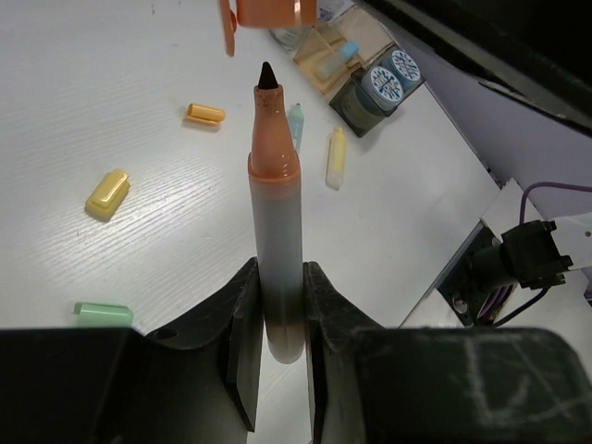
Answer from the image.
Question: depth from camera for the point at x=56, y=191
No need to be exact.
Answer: ~12 inches

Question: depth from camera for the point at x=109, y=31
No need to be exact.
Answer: ~16 inches

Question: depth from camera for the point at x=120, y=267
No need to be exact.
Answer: ~13 inches

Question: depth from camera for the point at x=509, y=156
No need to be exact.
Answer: ~29 inches

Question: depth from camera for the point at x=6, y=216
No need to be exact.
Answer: ~11 inches

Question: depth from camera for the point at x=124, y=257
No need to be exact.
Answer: ~13 inches

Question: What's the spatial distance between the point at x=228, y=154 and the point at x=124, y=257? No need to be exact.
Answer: ~7 inches

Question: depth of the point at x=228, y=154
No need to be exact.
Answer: ~17 inches

